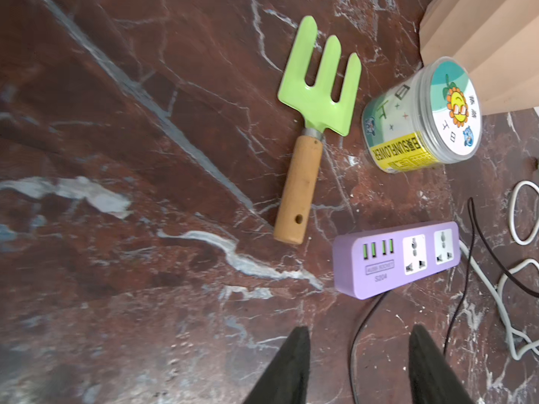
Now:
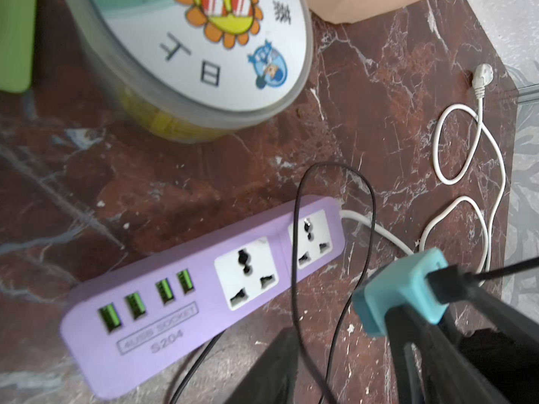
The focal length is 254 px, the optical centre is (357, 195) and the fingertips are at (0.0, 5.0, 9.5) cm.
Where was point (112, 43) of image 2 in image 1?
[433, 122]
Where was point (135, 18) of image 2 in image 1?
[438, 113]
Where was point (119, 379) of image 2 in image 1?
[363, 288]
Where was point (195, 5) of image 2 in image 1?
[452, 109]
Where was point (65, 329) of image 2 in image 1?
[352, 248]
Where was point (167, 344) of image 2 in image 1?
[380, 279]
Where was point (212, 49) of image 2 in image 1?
[454, 127]
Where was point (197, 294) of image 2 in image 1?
[394, 256]
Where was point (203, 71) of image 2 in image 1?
[451, 135]
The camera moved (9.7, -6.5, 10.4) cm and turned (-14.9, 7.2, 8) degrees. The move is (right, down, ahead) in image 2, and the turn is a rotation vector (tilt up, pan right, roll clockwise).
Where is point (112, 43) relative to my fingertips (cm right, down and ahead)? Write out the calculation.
In image 1: (433, 122)
Lens distortion: small
Corrected for the turn = (433, 122) rotated by (14.9, -7.2, -8) degrees = (390, 37)
Shift in x = 390 - 112 = 278 px
Pixels from centre = 390 - 357 = 33 px
Depth = (focal length * move right - pixels from centre * move ahead) / shift = (254 * 9.7 - 33 * 10.4) / 278 = (2463.8 - 343.2) / 278 = 2120.6 / 278 = 7.6 cm
Right of the camera: about -7.4 cm
Down from the camera: about -4.3 cm
From the fingertips = (right, down, depth) - fingertips = (-7.4, -4.3, 7.6) - (0.0, 5.0, 9.5) = (-7.4, -9.3, -1.9) cm
If I closed now, would that point be between the fingertips? no
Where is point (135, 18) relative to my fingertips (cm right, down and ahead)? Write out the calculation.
In image 1: (438, 113)
Lens distortion: small
Corrected for the turn = (438, 113) rotated by (14.9, -7.2, -8) degrees = (394, 26)
Shift in x = 394 - 135 = 259 px
Pixels from centre = 394 - 357 = 37 px
Depth = (focal length * move right - pixels from centre * move ahead) / shift = (254 * 9.7 - 37 * 10.4) / 259 = (2463.8 - 384.8) / 259 = 2079 / 259 = 8.0 cm
Right of the camera: about -7.0 cm
Down from the camera: about -5.2 cm
From the fingertips = (right, down, depth) - fingertips = (-7.0, -5.2, 8.0) - (0.0, 5.0, 9.5) = (-7.0, -10.2, -1.5) cm
If I closed now, would that point be between the fingertips? no
